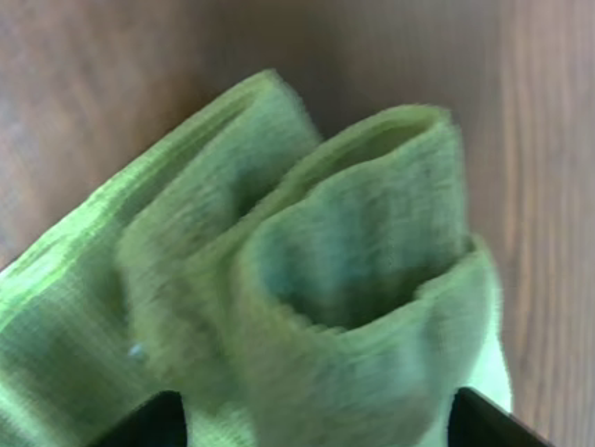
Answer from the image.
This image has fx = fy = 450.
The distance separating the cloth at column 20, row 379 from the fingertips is 56 mm.
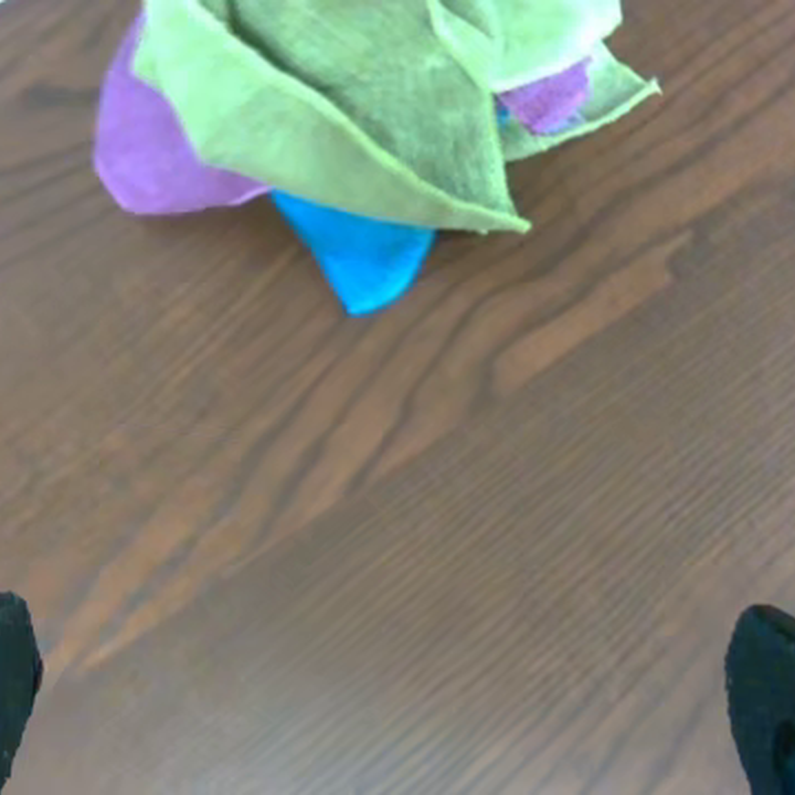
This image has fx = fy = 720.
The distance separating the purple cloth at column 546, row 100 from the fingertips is 264 mm.
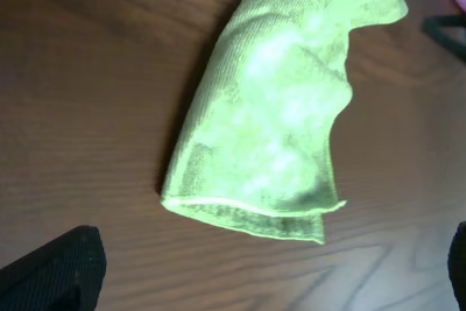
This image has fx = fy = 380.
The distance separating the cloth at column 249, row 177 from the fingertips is 169 mm.
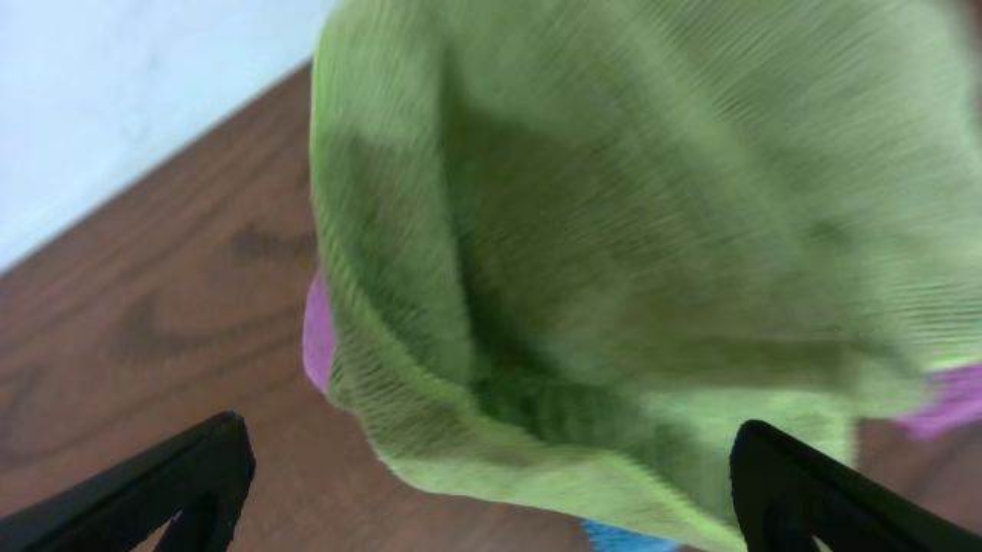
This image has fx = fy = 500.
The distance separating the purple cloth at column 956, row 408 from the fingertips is 133 mm.
